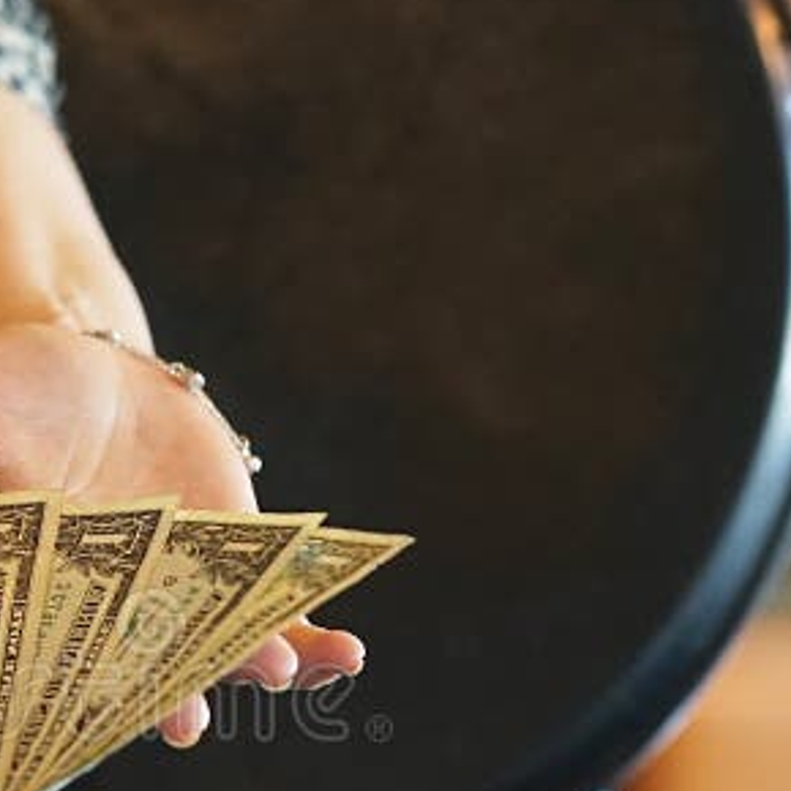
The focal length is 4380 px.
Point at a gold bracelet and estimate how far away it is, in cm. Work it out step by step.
Pixel: (189, 385)
Opposite edges: (102, 328), (260, 459)
Apparent size = sqrt((260 - 102)^2 + (459 - 328)^2) = 205 px
Physical size ≈ 5.8 cm
Distance from the camera = focal length * physical size / apparent size = 4380 * 5.8 / 205 = 123.9 cm
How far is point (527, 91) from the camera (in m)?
1.319
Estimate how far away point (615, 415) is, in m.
1.314
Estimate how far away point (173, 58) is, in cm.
132.9
